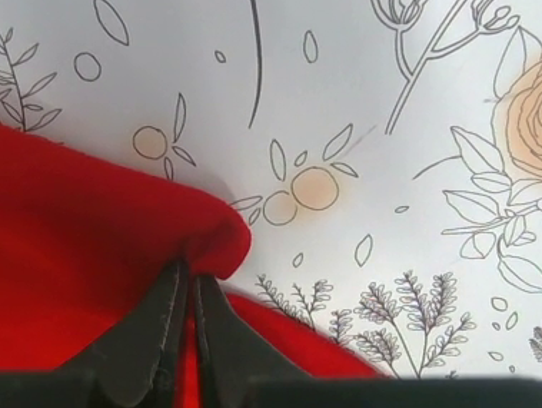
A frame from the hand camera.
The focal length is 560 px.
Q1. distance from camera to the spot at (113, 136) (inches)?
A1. The depth is 5.0 inches.

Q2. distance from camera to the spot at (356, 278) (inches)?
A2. The depth is 6.3 inches.

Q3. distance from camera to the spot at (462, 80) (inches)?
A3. The depth is 5.3 inches.

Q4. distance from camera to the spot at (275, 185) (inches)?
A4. The depth is 5.5 inches.

